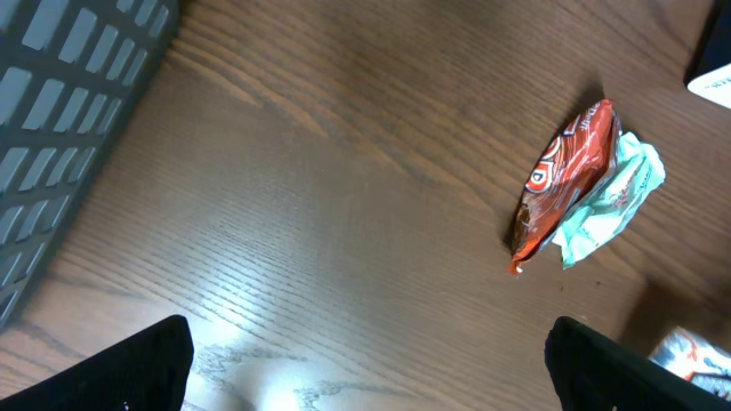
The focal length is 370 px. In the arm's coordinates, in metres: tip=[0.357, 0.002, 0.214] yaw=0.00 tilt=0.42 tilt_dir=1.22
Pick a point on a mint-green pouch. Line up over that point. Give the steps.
Mint-green pouch: at (597, 218)
Going straight down, the gripper lands at: (327, 228)
Offset right in the image ≈ 0.218 m
Offset up in the image ≈ 0.013 m
Image right, in the arm's axes = (cos(yaw), sin(yaw)) = (cos(0.00), sin(0.00)) = (1.000, 0.000)
Image up, in the arm's axes = (-sin(yaw), cos(yaw)) = (0.000, 1.000)
Move = offset right × image right + offset up × image up = 0.218 × (1.000, 0.000) + 0.013 × (0.000, 1.000) = (0.218, 0.013) m
New position = tip + move = (0.357, 0.002) + (0.218, 0.013) = (0.575, 0.015) m
Distance to move = √(0.218² + 0.013²) = 0.218 m
Lined up to begin with (within 0.02 m)? 0.218 ≥ 0.02, so no
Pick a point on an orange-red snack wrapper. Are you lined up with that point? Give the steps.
Orange-red snack wrapper: at (577, 163)
Going straight down, the gripper lands at: (327, 228)
Offset right in the image ≈ 0.208 m
Offset up in the image ≈ 0.058 m
Image right, in the arm's axes = (cos(yaw), sin(yaw)) = (cos(0.00), sin(0.00)) = (1.000, 0.000)
Image up, in the arm's axes = (-sin(yaw), cos(yaw)) = (0.000, 1.000)
Move = offset right × image right + offset up × image up = 0.208 × (1.000, 0.000) + 0.058 × (0.000, 1.000) = (0.208, 0.058) m
New position = tip + move = (0.357, 0.002) + (0.208, 0.058) = (0.565, 0.060) m
Distance to move = √(0.208² + 0.058²) = 0.216 m
Lined up (within 0.02 m)? 0.216 ≥ 0.02, so no
